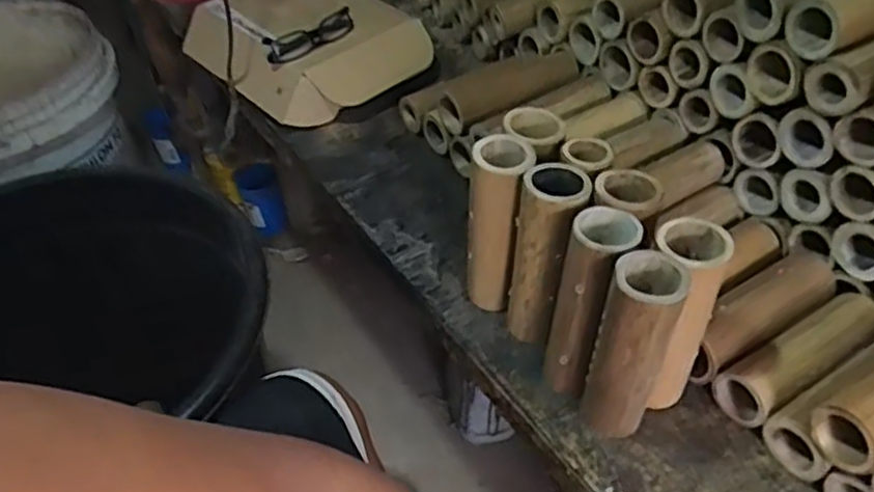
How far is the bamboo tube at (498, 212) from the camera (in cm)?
68.3
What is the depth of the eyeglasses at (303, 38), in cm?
95.4
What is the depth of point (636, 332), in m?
0.556
